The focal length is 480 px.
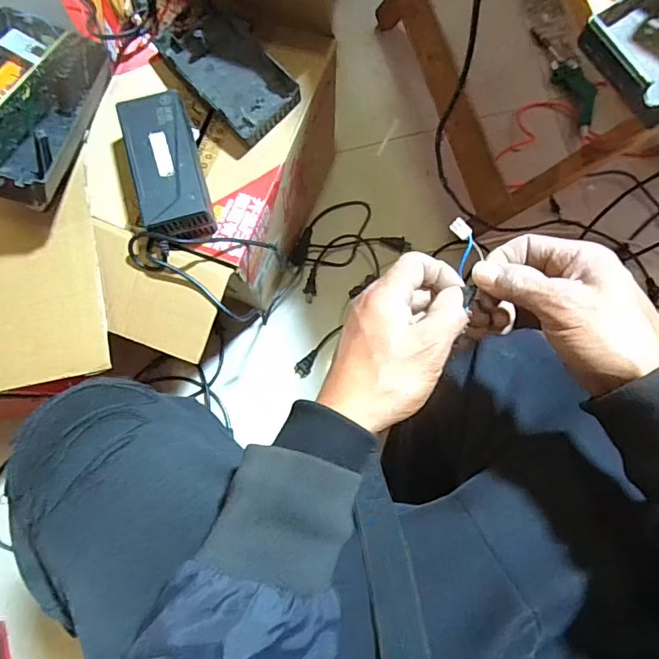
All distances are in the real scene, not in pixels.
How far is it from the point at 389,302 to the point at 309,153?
17.00 inches

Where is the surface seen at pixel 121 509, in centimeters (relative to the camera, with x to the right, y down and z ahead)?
(-13.3, 11.5, 30.7)

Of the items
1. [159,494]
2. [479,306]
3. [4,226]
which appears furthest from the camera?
[4,226]

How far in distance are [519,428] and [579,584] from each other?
0.441 feet

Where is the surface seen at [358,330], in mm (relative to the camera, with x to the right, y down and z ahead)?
(19, 1, 306)

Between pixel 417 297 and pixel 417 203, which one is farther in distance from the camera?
pixel 417 203

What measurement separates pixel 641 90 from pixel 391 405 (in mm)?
226

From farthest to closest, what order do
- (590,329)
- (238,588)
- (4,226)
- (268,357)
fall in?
(268,357), (4,226), (590,329), (238,588)

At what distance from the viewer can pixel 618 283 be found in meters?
0.28

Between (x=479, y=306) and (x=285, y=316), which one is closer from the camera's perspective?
(x=479, y=306)

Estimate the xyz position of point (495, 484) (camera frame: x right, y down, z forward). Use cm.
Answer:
(13.6, 12.7, 39.2)

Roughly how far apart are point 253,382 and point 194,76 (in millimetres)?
460

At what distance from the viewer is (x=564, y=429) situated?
1.343 feet

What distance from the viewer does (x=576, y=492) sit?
0.39m

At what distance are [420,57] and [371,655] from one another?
819mm

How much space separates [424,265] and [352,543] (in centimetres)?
20.7

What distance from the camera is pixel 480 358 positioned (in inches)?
19.27

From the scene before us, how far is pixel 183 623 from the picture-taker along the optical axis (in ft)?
0.82

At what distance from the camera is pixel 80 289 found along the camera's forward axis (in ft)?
1.75

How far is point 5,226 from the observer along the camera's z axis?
21.60 inches

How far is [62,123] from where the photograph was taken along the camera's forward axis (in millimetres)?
542

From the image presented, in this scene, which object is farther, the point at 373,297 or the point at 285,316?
the point at 285,316

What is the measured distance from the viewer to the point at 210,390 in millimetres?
807
